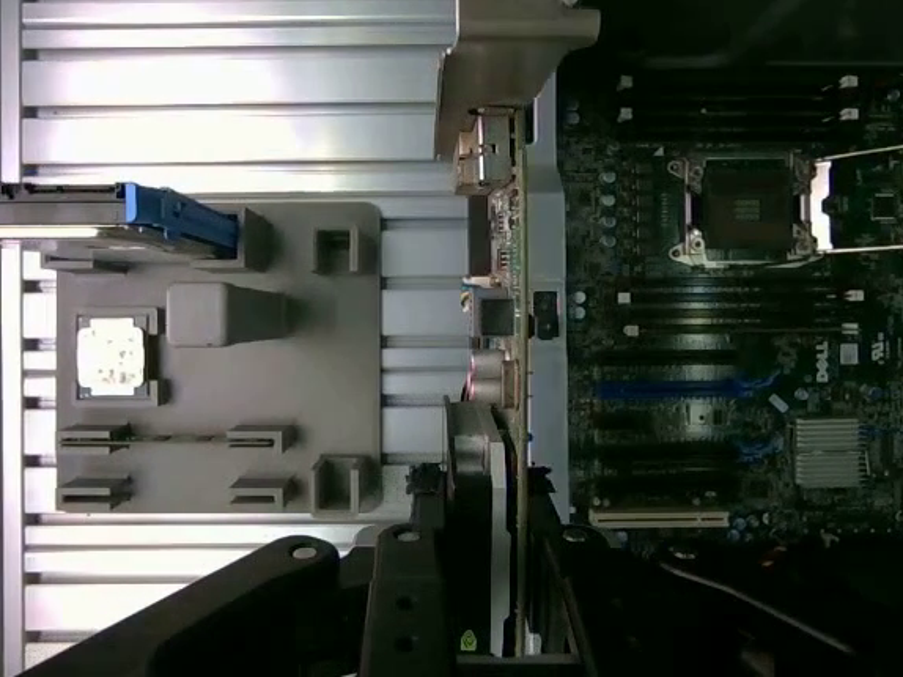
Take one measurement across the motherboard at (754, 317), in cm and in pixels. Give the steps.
Physical span ≈ 30.6 cm
Edge pixels: (752, 73), (757, 541)
Span in the image = √((757 - 752)² + (541 - 73)²) = 468 px
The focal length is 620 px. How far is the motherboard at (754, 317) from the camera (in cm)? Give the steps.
Depth = focal length · physical span / span in the image = 620 · 30.6 / 468 = 40.5 cm
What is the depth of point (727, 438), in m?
0.40
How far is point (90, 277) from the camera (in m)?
0.41
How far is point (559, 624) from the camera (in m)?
0.09
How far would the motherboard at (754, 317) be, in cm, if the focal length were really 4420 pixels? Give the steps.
Depth = focal length · physical span / span in the image = 4420 · 30.6 / 468 = 289.0 cm
